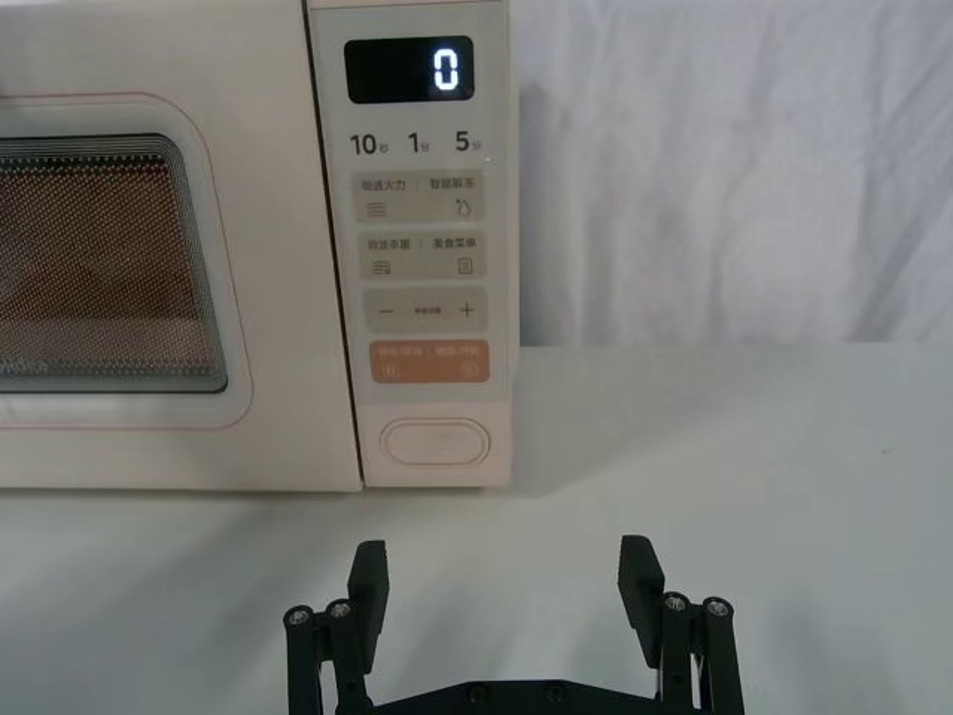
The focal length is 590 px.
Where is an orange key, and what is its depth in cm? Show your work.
Position in the image: (432, 361)
Opposite edges: (371, 361), (489, 361)
Apparent span = 489 - 371 = 118 px
True span ~ 5.8 cm
Depth = focal length * true span / apparent span = 590 * 5.8 / 118 = 29.0 cm
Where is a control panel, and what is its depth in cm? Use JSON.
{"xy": [435, 443], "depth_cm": 30.7}
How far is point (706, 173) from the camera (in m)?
0.551
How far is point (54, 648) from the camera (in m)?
0.243
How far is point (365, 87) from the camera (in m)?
0.239
